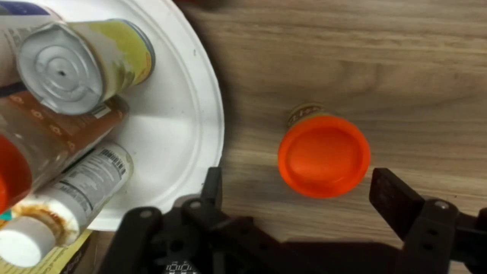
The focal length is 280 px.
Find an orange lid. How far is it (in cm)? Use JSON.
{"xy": [323, 155], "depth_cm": 16.0}
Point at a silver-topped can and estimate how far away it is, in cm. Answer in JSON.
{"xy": [85, 59], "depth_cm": 13.5}
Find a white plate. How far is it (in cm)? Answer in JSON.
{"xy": [169, 135], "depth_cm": 21.9}
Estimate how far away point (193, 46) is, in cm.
16.9
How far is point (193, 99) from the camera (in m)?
0.19
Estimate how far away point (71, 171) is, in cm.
18.2
